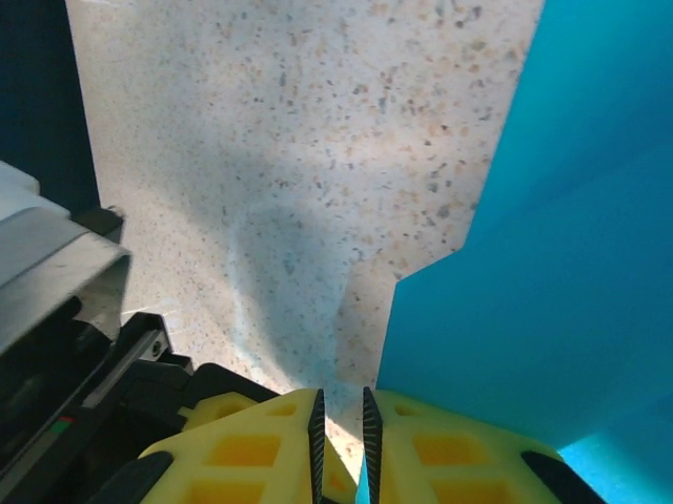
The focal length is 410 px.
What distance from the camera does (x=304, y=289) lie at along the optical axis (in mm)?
167

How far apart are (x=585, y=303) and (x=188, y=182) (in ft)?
0.770

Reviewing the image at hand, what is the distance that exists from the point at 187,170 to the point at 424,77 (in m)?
0.185

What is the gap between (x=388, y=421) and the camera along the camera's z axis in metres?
0.072

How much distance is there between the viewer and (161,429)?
0.124 meters

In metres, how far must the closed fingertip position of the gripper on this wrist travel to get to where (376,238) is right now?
0.054

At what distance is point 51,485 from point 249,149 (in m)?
0.136

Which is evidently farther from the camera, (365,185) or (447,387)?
(365,185)

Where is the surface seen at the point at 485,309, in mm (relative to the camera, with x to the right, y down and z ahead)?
(26, 10, 74)

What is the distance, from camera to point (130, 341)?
0.151 metres

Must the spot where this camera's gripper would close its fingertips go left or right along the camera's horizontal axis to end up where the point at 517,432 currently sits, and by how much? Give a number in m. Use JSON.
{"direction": "right", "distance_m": 0.029}

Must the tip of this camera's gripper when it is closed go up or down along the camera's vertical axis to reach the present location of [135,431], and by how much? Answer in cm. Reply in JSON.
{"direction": "down", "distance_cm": 2.1}

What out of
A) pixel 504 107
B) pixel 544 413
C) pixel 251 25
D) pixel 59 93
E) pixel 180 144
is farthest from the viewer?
pixel 59 93

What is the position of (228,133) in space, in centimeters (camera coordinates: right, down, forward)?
(-5.2, -5.9, 19.6)

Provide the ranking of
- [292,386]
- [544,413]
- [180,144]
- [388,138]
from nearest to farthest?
[544,413]
[388,138]
[292,386]
[180,144]

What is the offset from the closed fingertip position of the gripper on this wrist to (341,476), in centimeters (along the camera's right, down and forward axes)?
(0.0, 3.4, 3.4)

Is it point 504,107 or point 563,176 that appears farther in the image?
point 504,107

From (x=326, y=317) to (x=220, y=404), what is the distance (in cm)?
4.9

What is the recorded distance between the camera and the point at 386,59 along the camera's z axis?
0.112 m

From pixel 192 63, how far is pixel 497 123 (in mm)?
182

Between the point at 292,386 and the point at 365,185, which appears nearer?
the point at 365,185

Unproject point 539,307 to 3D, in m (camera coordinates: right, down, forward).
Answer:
(0.033, 0.008, 0.068)

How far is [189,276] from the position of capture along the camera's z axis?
0.284 meters

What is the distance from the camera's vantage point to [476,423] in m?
0.071

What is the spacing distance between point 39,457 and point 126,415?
23mm

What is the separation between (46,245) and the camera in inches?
3.25

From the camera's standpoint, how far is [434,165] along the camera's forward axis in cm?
10.6
